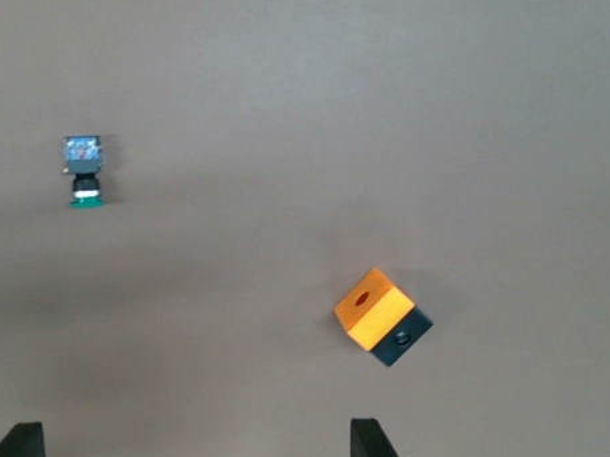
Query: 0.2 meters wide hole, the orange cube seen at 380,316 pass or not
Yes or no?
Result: yes
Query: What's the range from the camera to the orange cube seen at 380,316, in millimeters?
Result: approximately 556 millimeters
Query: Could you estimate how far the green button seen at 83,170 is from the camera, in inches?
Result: approximately 22.1 inches
